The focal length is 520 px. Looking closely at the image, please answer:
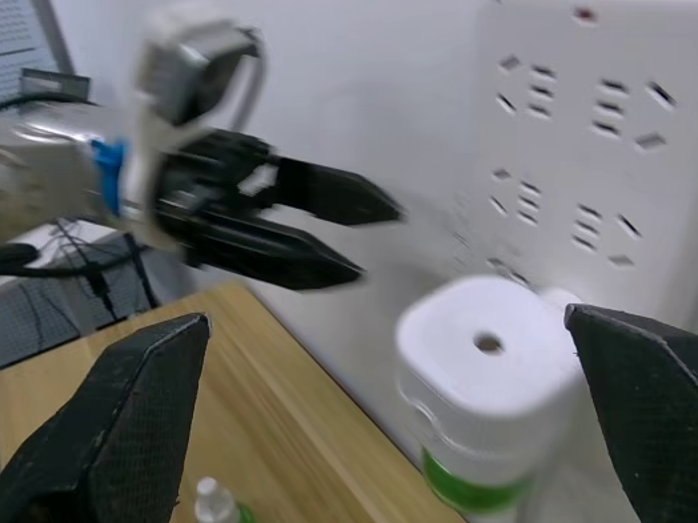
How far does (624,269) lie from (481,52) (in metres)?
0.09

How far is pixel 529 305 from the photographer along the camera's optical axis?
0.19 metres

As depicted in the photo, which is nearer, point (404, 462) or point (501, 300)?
point (501, 300)

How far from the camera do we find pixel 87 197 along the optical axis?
0.869ft

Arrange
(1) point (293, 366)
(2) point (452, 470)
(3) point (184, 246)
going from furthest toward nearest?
(1) point (293, 366)
(3) point (184, 246)
(2) point (452, 470)

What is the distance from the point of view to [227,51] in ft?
0.69

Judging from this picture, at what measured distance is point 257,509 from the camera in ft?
1.31

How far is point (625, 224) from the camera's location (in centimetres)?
15.8

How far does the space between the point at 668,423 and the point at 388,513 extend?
1.169 feet

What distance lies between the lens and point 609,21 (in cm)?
13.8

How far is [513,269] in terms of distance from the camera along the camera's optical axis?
0.671ft

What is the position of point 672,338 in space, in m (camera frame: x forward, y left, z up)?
(0.076, -0.048, -0.011)

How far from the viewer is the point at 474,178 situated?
0.666 ft

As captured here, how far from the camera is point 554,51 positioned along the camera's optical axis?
0.505ft

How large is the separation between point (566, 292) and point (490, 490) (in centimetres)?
7.7

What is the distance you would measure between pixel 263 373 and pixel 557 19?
44.3 cm

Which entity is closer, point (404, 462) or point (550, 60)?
point (550, 60)

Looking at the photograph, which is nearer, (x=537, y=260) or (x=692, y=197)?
(x=692, y=197)

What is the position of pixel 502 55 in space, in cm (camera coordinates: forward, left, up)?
(17.0, -5.0, 6.7)

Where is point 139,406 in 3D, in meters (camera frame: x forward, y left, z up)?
(0.070, 0.028, -0.020)

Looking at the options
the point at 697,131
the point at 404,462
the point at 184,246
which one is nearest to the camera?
the point at 697,131

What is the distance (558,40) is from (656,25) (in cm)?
2.8
